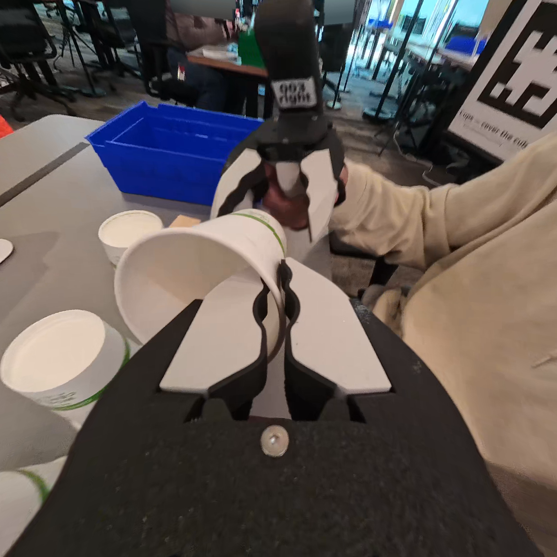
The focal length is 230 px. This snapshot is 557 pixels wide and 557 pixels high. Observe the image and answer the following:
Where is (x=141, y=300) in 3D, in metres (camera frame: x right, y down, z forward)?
(-0.076, 0.012, 0.130)

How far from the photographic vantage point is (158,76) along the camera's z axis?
1.73 m

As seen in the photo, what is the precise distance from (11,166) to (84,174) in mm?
139

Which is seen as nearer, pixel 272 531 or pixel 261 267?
pixel 272 531

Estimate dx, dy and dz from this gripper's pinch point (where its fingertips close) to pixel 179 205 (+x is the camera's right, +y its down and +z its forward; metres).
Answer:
(-0.194, -0.135, 0.319)

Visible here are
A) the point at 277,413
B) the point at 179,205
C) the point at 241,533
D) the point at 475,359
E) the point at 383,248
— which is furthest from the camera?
the point at 179,205

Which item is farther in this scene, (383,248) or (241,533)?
(383,248)

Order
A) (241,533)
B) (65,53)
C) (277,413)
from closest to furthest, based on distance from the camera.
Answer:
(241,533)
(277,413)
(65,53)

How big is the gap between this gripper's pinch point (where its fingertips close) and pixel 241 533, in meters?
0.12

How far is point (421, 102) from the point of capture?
2997 millimetres

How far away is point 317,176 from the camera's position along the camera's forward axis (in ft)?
0.65

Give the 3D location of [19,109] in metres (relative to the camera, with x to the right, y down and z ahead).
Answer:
(-2.426, -1.577, 2.184)

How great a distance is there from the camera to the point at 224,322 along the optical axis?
3.29 inches

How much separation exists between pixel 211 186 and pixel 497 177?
0.46 metres

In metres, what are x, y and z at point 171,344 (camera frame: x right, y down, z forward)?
(-0.035, 0.021, 0.075)

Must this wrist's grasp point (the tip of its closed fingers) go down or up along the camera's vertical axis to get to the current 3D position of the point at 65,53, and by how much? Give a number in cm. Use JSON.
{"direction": "up", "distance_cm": 321.4}

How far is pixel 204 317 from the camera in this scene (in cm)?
8.6

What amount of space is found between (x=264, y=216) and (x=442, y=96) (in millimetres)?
3652

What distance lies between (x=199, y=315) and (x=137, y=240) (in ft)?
0.16

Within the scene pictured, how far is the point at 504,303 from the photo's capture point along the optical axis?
30.2 cm

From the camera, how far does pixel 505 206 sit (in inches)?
13.35

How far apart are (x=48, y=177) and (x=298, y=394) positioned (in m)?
0.65

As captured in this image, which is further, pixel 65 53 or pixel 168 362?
pixel 65 53

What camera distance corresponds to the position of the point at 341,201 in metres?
0.23

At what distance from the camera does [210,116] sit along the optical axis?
522 mm

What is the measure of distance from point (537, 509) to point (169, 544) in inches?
16.97

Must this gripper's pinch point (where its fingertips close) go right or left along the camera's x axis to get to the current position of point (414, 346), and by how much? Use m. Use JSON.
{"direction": "right", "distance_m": 0.203}
